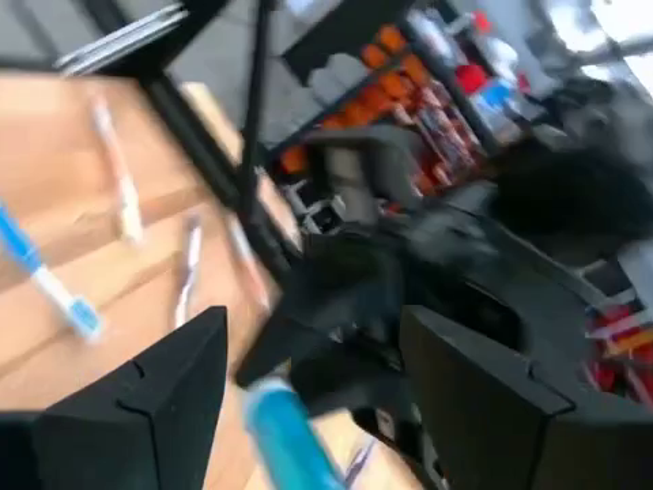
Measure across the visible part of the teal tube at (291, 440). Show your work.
Real size ≈ 2.0 cm
Endpoints: (262, 456), (311, 430)
Apparent size = √((311 - 262)² + (456 - 430)²) = 55 px
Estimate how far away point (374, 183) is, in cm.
19.0
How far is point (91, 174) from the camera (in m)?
0.415
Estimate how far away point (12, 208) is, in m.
0.329
